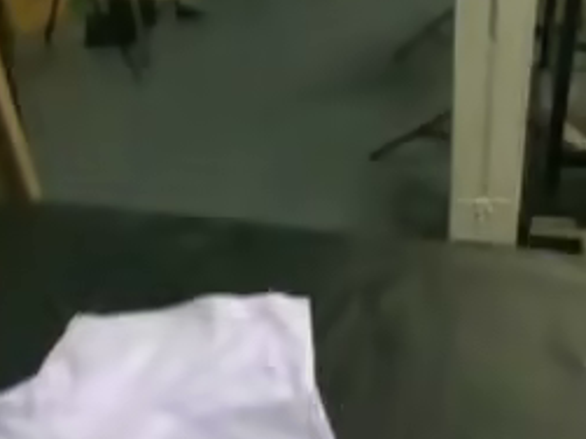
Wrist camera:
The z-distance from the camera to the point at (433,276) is 51.2 centimeters.
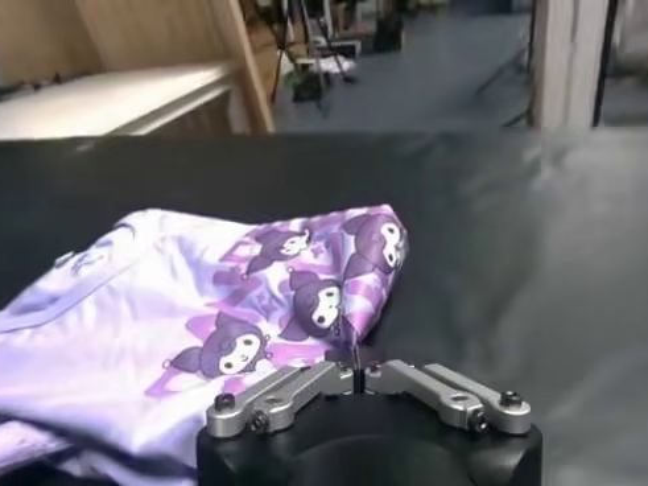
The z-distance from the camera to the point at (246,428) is 15.1 centimeters.
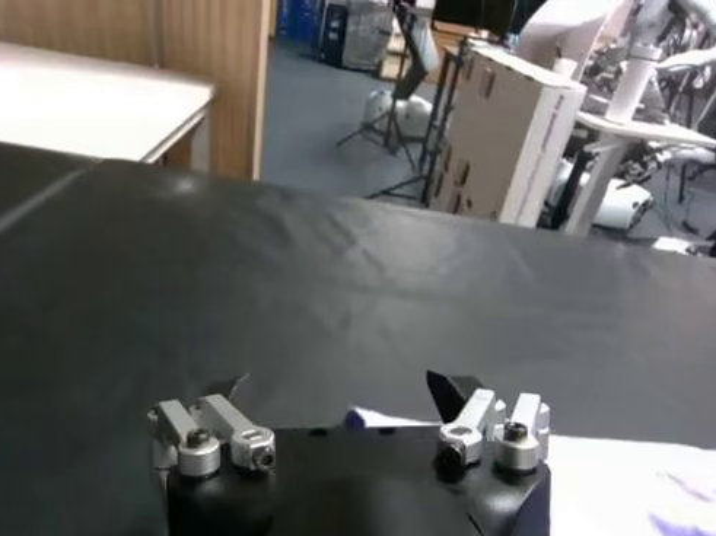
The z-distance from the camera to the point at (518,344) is 42.4 centimeters.
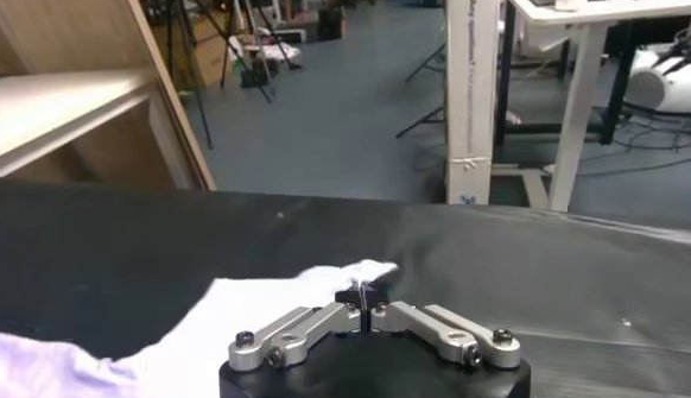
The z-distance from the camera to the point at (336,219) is 37.6 centimeters.
